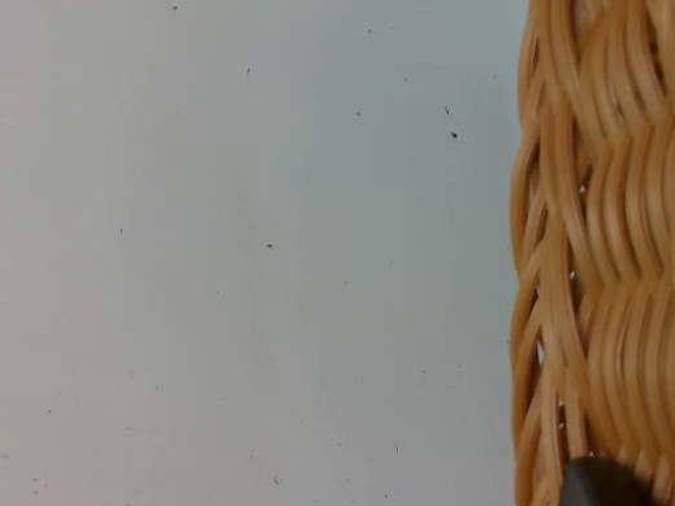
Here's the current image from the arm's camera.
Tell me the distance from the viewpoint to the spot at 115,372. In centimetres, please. 25.6 cm
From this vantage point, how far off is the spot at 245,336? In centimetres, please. 27.6 cm
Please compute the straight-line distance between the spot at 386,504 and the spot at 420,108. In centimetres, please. 15.5 cm
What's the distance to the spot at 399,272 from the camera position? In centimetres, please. 30.6 cm
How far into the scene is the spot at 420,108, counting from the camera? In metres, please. 0.325 m
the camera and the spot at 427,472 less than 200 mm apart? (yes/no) no
